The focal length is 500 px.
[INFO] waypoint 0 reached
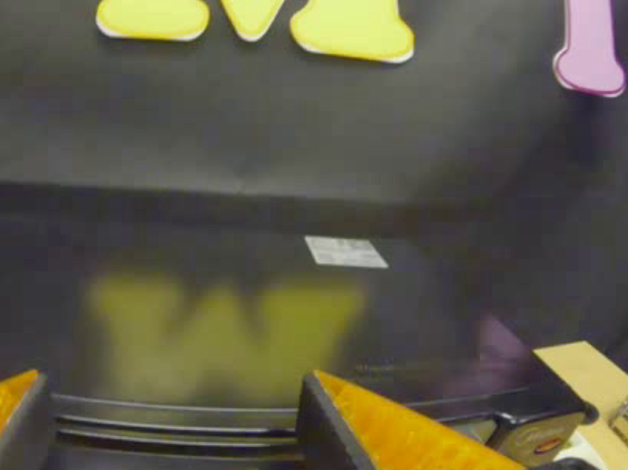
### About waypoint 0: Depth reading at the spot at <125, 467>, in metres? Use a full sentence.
In camera coordinates, the spot at <125, 467> has a depth of 0.139 meters.

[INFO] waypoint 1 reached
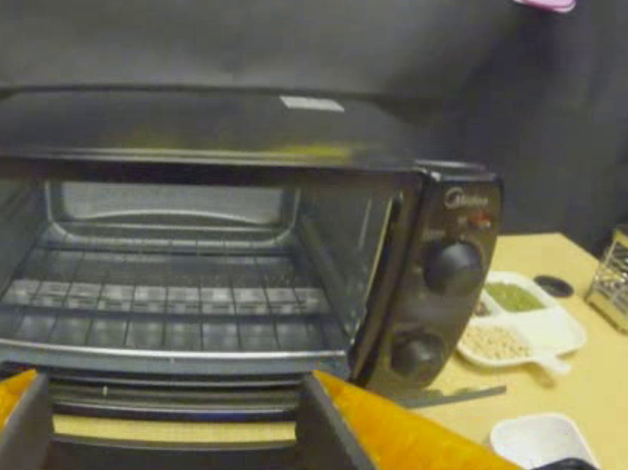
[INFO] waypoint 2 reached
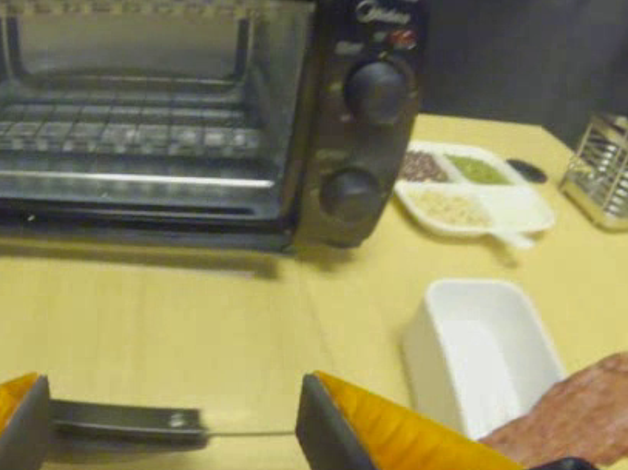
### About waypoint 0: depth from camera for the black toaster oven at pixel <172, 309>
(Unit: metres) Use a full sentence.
The range from the camera to the black toaster oven at pixel <172, 309> is 0.226 meters.

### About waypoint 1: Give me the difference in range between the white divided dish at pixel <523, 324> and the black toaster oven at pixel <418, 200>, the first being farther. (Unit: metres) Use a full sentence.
The depth of the white divided dish at pixel <523, 324> exceeds that of the black toaster oven at pixel <418, 200> by 0.182 meters.

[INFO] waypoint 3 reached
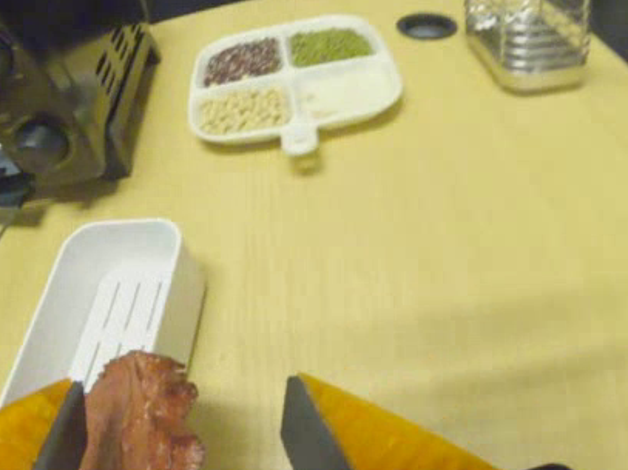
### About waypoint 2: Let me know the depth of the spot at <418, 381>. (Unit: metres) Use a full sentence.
Judging by eye, the spot at <418, 381> is 0.252 meters from the camera.

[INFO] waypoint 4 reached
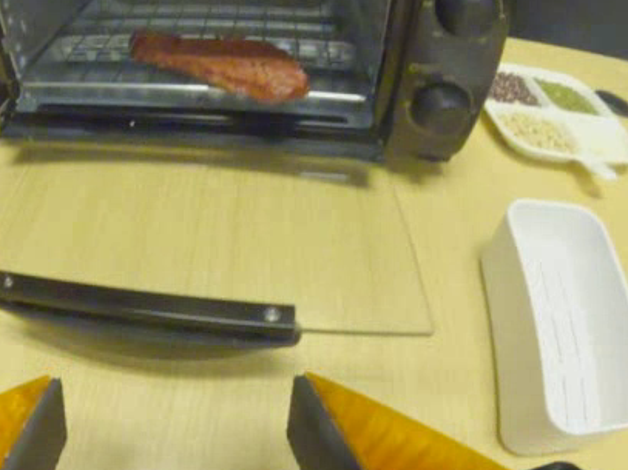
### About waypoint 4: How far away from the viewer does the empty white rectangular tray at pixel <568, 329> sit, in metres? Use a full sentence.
Looking through the camera, the empty white rectangular tray at pixel <568, 329> is about 0.254 meters away.

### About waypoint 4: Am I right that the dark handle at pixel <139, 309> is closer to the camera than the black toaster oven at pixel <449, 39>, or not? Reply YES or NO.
YES.

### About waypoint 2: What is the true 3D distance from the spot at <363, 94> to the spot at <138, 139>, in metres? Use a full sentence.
The straight-line distance between the spot at <363, 94> and the spot at <138, 139> is 0.188 meters.

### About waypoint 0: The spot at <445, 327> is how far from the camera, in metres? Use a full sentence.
The distance between the lens and the spot at <445, 327> is 0.249 meters.

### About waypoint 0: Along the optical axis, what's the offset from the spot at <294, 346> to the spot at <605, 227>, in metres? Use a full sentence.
The difference in camera distance, the spot at <605, 227> minus the spot at <294, 346>, is 0.492 meters.

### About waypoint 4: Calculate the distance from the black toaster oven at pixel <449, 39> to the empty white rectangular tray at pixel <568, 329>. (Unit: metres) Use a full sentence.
The direct distance between the black toaster oven at pixel <449, 39> and the empty white rectangular tray at pixel <568, 329> works out to 0.200 meters.

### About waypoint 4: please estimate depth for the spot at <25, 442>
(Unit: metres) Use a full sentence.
The distance from the camera to the spot at <25, 442> is 0.097 meters.

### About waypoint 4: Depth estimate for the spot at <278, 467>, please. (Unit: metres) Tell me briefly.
The spot at <278, 467> is at a depth of 0.189 meters.

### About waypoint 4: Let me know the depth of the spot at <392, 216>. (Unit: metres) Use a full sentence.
The picture puts the spot at <392, 216> at a depth of 0.317 meters.

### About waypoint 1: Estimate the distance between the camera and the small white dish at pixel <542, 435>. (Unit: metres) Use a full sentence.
Judging by eye, the small white dish at pixel <542, 435> is 0.281 meters from the camera.

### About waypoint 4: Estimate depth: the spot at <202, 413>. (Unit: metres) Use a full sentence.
The camera's distance to the spot at <202, 413> comes out to 0.202 meters.

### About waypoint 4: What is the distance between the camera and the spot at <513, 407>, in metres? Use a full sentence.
The spot at <513, 407> lies at roughly 0.206 meters from the camera.

